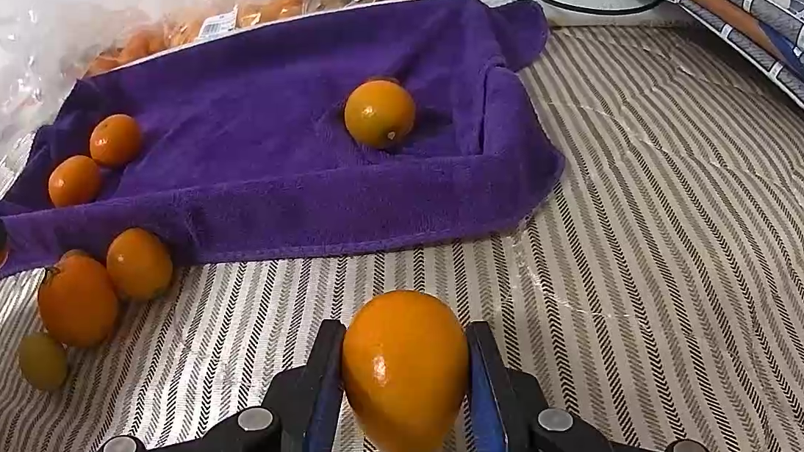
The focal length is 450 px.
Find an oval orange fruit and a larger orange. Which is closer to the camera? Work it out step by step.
Oval orange fruit: at (381, 111), depth ~ 20.5 cm
Larger orange: at (75, 297), depth ~ 15.5 cm
Comparison: 15.5 < 20.5
Answer: larger orange
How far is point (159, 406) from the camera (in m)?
0.145
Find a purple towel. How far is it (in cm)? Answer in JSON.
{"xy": [247, 167], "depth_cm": 23.9}
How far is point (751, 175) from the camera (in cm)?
17.9
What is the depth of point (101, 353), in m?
0.166
